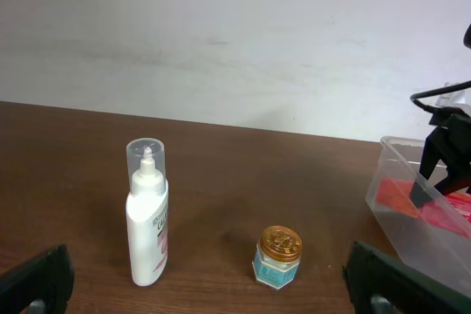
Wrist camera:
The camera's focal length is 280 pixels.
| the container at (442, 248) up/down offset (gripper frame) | down 13.0cm |
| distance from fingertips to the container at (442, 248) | 29.7cm |
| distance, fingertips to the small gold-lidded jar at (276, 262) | 18.9cm |
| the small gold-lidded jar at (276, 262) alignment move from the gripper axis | right 6.0cm and down 13.1cm |
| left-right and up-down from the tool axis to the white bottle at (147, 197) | left 5.1cm and down 5.6cm |
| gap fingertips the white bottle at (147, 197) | 14.0cm |
